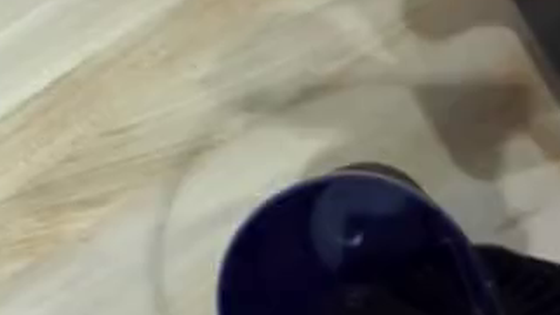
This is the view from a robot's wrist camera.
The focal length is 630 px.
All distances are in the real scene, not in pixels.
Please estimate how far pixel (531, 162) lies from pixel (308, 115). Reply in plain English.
The real-world distance between pixel (531, 162) and pixel (308, 115) is approximately 5.5 in.
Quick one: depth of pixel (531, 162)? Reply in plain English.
Pixel (531, 162) is at a depth of 14.9 in.
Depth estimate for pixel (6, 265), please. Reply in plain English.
Looking through the camera, pixel (6, 265) is about 16.3 in away.
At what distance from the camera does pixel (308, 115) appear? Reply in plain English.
Pixel (308, 115) lies at roughly 15.6 in from the camera.
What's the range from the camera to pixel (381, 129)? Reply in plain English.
The distance from the camera to pixel (381, 129) is 15.4 in.
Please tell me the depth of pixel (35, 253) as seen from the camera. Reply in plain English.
Looking through the camera, pixel (35, 253) is about 16.2 in away.
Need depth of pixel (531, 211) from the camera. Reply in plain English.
The distance from the camera to pixel (531, 211) is 14.8 in.
